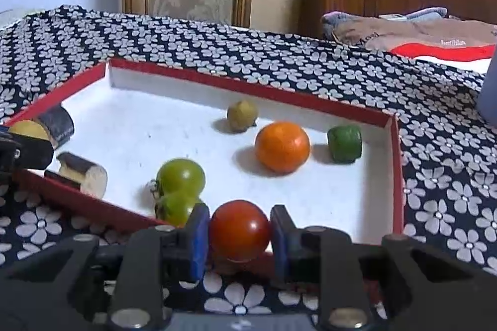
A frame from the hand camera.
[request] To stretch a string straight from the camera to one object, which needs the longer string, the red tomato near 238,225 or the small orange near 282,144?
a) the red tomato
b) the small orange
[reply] b) the small orange
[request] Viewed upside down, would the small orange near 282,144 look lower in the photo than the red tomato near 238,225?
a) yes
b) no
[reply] a) yes
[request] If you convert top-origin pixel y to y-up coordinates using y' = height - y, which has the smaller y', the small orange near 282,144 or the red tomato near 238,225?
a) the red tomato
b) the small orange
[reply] a) the red tomato
